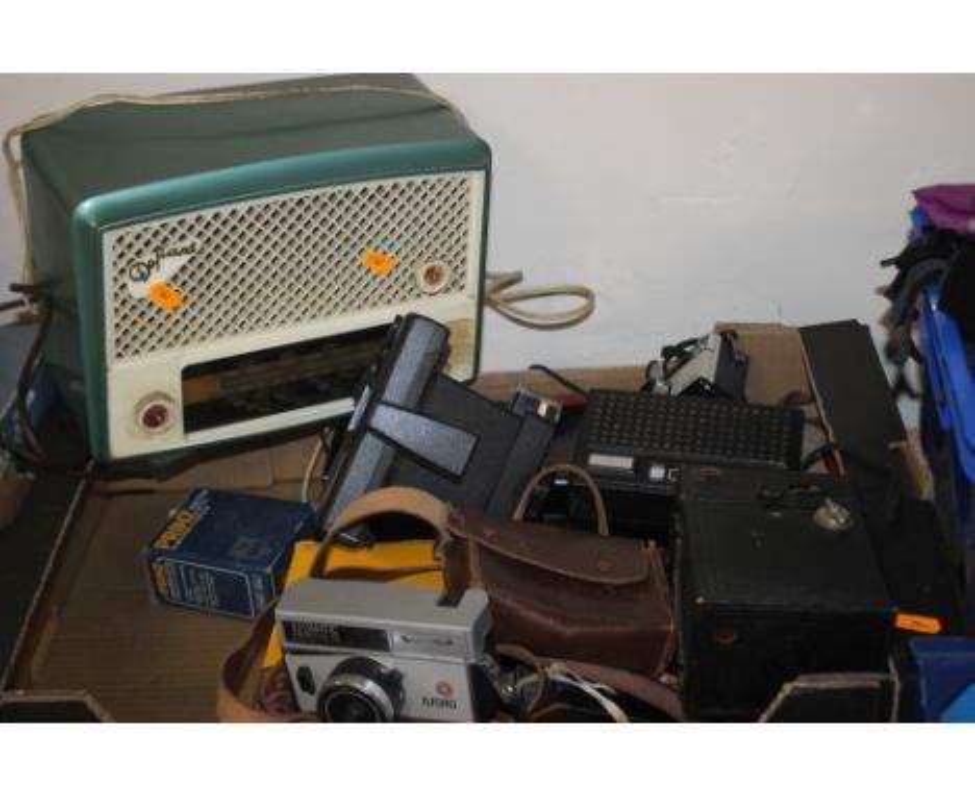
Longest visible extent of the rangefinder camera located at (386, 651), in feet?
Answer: 0.4 ft
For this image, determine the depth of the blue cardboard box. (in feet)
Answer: 4.4 ft
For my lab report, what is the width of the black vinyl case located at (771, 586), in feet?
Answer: 0.4 ft
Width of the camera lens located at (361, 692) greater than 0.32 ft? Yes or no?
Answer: no
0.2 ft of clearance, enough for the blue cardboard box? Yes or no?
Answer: no
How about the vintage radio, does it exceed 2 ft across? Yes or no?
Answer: no
